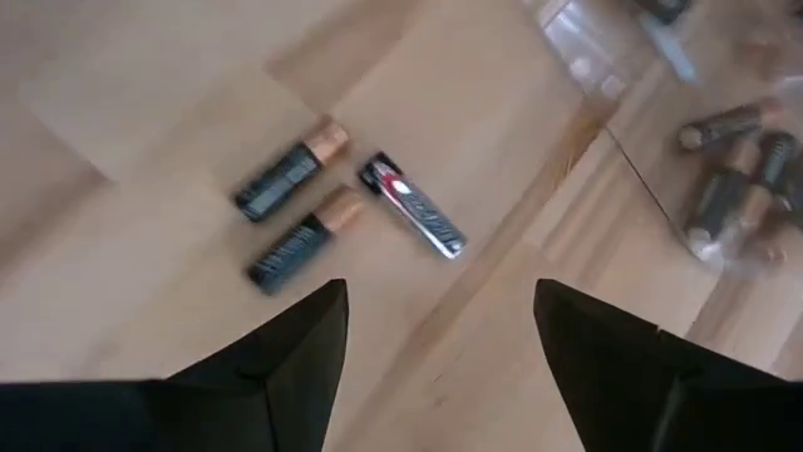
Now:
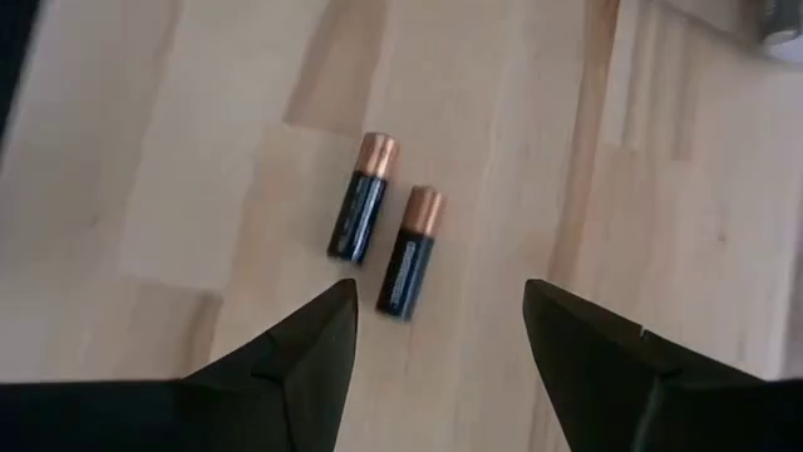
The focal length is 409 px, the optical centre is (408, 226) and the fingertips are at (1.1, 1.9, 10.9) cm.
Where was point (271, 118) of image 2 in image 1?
[257, 58]
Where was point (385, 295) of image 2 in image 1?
[260, 259]
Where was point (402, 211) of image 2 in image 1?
[321, 197]
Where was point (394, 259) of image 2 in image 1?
[288, 233]
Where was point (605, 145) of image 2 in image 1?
[525, 244]
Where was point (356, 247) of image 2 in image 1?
[261, 205]
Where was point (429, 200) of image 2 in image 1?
[350, 200]
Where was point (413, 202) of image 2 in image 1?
[334, 195]
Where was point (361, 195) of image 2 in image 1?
[290, 163]
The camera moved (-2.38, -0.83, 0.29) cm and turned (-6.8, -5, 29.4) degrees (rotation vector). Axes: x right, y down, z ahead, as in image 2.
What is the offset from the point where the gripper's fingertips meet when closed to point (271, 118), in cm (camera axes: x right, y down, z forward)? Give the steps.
Same point in image 1: (257, 58)
Lens distortion: small
Corrected for the turn = (257, 58) rotated by (6.8, 5, -29.4) degrees = (215, 98)
Disparity in x = 215 - 271 = -56 px
Pixels from centre = 215 - 408 = -193 px
Depth = (focal length × move right - pixels from centre × move ahead) / disparity = (409 × (-2.38) - (-193) × 0.29) / (-56) = (-973.42 - (-55.97)) / (-56) = -917.45 / (-56) = 16.4 cm
Right of the camera = (x - centre x) × depth / focal length = (271 - 408) × 16.4 / 409 = -5.5 cm
Down from the camera = (y - centre y) × depth / focal length = (118 - 226) × 16.4 / 409 = -4.3 cm
From the fingertips = (right, down, depth) - fingertips = (-5.5, -4.3, 16.4) - (1.1, 1.9, 10.9) = (-6.6, -6.2, 5.5) cm
Between the fingers? no
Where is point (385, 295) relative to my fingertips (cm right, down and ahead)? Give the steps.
Same point in image 1: (260, 259)
Lens distortion: small
Corrected for the turn = (260, 259) rotated by (6.8, 5, -29.4) degrees = (321, 269)
Disparity in x = 321 - 385 = -64 px
Pixels from centre = 321 - 408 = -87 px
Depth = (focal length × move right - pixels from centre × move ahead) / disparity = (409 × (-2.38) - (-87) × 0.29) / (-64) = (-973.42 - (-25.23)) / (-64) = -948.19 / (-64) = 14.8 cm
Right of the camera = (x - centre x) × depth / focal length = (385 - 408) × 14.8 / 409 = -0.8 cm
Down from the camera = (y - centre y) × depth / focal length = (295 - 226) × 14.8 / 409 = 2.5 cm
From the fingertips = (right, down, depth) - fingertips = (-0.8, 2.5, 14.8) - (1.1, 1.9, 10.9) = (-1.9, 0.6, 3.9) cm
Between the fingers? no
